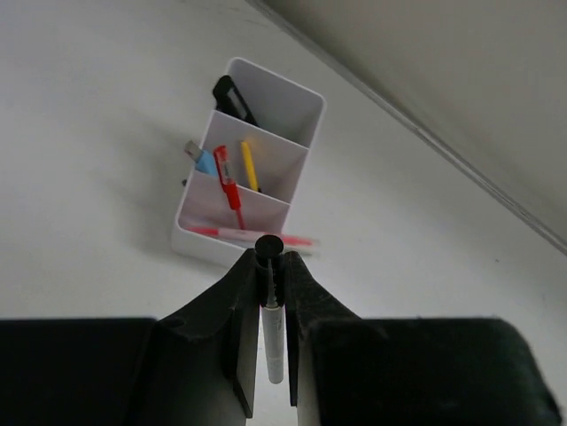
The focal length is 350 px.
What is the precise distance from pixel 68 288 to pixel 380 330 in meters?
0.346

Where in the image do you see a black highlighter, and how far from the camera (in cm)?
(233,96), 29.6 cm

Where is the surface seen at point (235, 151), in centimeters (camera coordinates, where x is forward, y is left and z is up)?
(33.3, 4.9, 6.4)

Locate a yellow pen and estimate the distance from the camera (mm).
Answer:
[250, 167], 330 mm

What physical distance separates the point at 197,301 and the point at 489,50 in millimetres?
542

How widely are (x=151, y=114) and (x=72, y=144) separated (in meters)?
0.091

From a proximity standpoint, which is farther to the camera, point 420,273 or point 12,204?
point 420,273

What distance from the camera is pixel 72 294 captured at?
30.7cm

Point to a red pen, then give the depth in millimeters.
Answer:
[228,182], 292 millimeters

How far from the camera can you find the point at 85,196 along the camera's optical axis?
0.341 m

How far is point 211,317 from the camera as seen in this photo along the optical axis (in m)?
0.078

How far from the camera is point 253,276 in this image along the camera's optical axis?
11.6 cm

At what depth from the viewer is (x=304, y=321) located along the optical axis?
7.3 cm

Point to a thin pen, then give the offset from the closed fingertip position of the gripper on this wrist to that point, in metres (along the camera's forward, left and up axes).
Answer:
[275,341], offset (0.022, 0.000, -0.045)

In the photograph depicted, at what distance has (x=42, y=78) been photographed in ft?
1.196

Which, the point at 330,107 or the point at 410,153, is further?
the point at 410,153

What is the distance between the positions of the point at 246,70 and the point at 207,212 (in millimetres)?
137

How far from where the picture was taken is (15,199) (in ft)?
1.036

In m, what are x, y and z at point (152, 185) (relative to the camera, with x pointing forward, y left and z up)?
(0.372, 0.143, 0.035)

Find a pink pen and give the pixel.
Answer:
(253, 235)

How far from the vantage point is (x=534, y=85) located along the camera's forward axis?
47.2 cm

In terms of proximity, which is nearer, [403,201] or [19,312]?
[19,312]

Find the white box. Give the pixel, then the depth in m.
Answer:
[267, 154], 0.338 m
